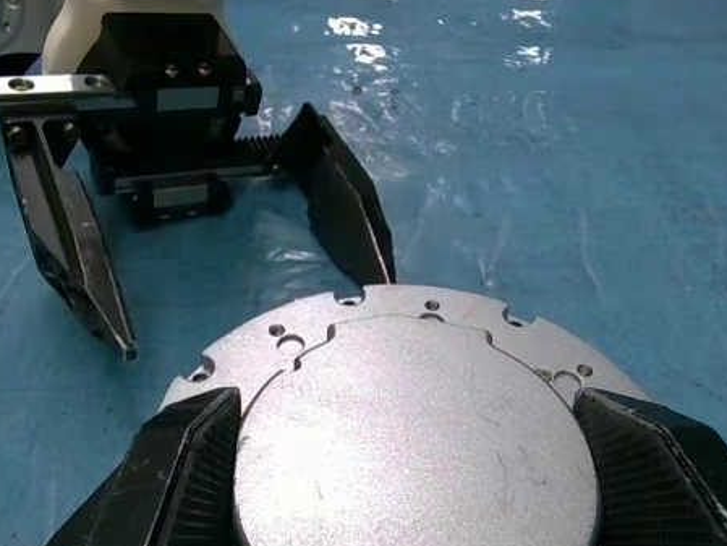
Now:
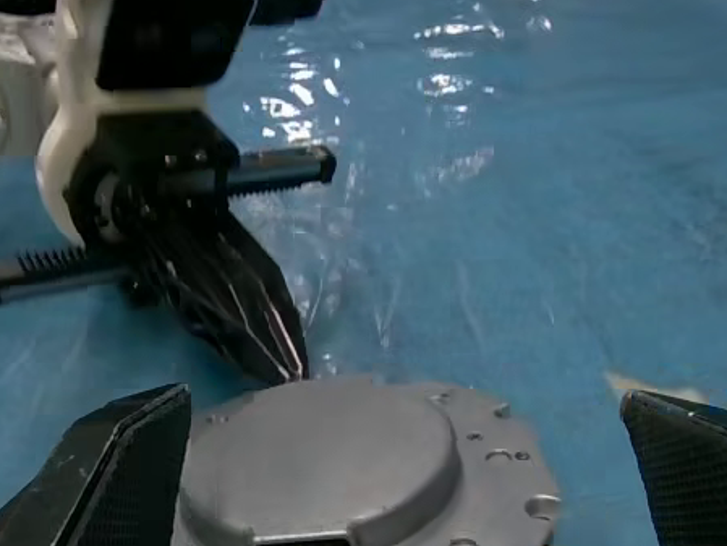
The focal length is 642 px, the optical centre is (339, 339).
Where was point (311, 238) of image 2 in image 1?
[410, 168]
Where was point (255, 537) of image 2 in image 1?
moved
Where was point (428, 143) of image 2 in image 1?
[541, 81]
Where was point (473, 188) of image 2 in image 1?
[593, 133]
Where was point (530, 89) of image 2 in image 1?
[658, 37]
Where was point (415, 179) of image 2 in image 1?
[527, 116]
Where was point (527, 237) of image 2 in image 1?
[654, 190]
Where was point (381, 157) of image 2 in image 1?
[489, 91]
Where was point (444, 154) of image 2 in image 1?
[560, 95]
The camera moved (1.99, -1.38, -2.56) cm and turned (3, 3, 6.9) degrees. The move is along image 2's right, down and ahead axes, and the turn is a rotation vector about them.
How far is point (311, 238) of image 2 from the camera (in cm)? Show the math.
Same point in image 1: (410, 168)
Lens distortion: small
Without the rotation = (410, 168) rotated by (-3, -3, -6.9) degrees = (357, 199)
Shift in x = 357 - 311 = 46 px
Pixels from centre = 357 - 339 = 18 px
Depth = (focal length · move right - pixels from centre · move ahead) / shift = (642 · 1.99 - 18 · (-2.56)) / 46 = (1277.58 - (-46.08)) / 46 = 1323.66 / 46 = 28.8 cm
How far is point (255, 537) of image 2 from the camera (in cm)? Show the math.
Same point in image 1: it moved, so can't triangulate
Depth by eye ≈ 10.1 cm
